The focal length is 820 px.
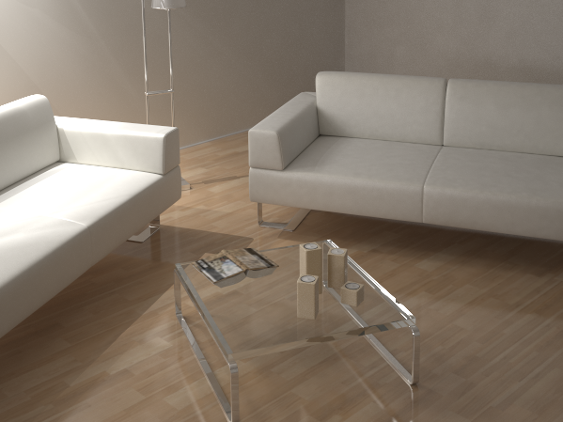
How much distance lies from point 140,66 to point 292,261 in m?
2.38

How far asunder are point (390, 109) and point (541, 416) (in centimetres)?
199

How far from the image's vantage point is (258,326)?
9.84 ft

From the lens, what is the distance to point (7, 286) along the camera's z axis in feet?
9.92

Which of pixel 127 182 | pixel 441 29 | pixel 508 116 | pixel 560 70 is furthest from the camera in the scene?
pixel 441 29

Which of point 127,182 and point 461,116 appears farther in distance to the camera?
point 461,116

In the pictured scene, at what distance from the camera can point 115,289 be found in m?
3.81

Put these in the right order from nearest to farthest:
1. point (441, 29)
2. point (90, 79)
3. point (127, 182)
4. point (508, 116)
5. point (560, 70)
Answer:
point (127, 182), point (508, 116), point (90, 79), point (560, 70), point (441, 29)

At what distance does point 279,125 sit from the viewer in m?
4.20

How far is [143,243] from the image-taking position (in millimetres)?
4275

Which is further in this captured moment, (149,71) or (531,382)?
(149,71)

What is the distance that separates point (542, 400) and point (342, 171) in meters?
1.48

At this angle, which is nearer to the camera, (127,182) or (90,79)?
(127,182)

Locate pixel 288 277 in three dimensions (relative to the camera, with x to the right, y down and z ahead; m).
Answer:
(0.02, 0.26, 3.35)

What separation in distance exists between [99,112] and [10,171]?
4.52 feet

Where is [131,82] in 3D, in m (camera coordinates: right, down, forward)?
(-0.99, -0.83, 5.31)

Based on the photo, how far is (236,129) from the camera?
6.13m

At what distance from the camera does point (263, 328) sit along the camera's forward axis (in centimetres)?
299

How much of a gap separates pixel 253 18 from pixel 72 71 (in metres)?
1.57

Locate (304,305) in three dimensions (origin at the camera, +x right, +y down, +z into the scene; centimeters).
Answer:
(8, 33, 304)

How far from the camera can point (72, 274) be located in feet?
11.2

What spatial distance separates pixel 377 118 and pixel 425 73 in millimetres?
1946

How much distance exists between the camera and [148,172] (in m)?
4.14
